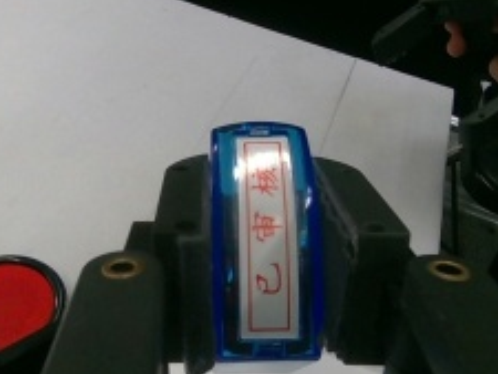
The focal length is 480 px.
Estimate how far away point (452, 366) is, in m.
0.062
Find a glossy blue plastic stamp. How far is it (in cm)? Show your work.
Position in the image: (266, 204)
Edge pixels: (263, 122), (269, 359)
Span in the image = √((269 - 263)² + (359 - 122)²) = 237 px
Real span ≈ 5.3 cm
Depth = focal length · real span / span in the image = 480 · 5.3 / 237 = 10.7 cm
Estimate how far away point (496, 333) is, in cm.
6.5
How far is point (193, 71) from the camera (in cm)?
44.9
